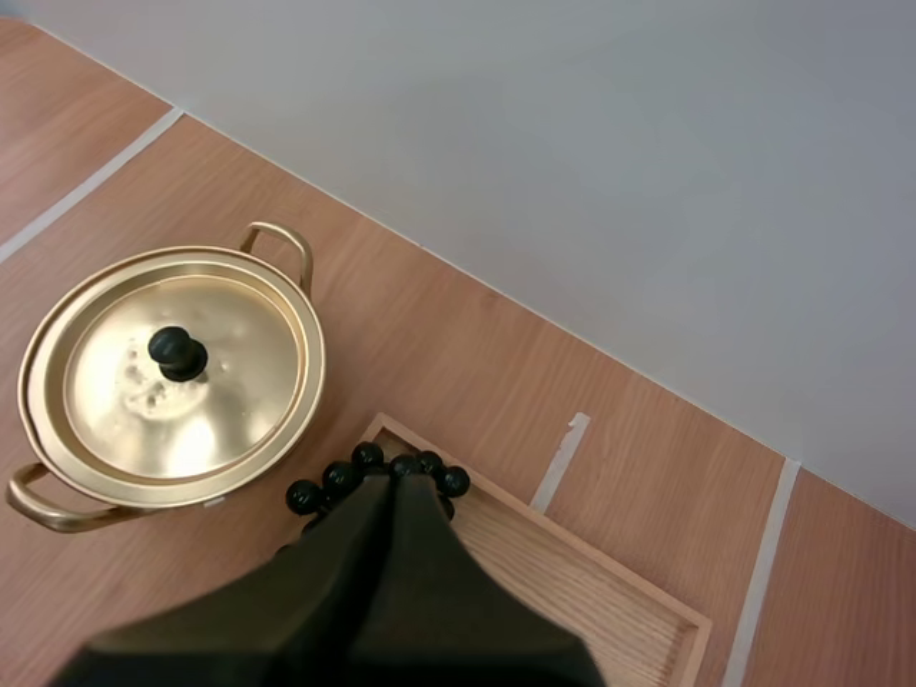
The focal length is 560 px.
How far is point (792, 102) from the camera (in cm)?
24.0
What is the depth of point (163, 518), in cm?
36.2
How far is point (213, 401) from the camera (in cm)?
32.6
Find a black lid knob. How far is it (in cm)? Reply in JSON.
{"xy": [179, 357], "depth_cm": 30.9}
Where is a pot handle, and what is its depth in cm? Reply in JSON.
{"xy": [255, 228], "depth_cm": 36.2}
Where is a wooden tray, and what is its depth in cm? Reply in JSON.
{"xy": [647, 640], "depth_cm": 36.1}
